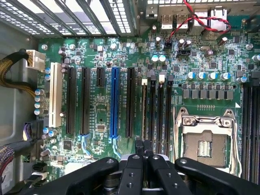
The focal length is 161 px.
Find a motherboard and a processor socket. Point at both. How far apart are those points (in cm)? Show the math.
Motherboard: pixel (97, 53), depth ≈ 21.7 cm
Processor socket: pixel (204, 142), depth ≈ 19.8 cm
Difference in the image plane ≈ 18.0 cm
Depth difference = 21.7 - 19.8 = 1.9 cm
Total distance = √(difference in the image plane² + depth difference²) = √(18.0² + 1.9²) = 18.1 cm
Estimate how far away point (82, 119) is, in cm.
20.9
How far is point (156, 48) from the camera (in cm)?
20.8
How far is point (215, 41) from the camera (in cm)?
19.9
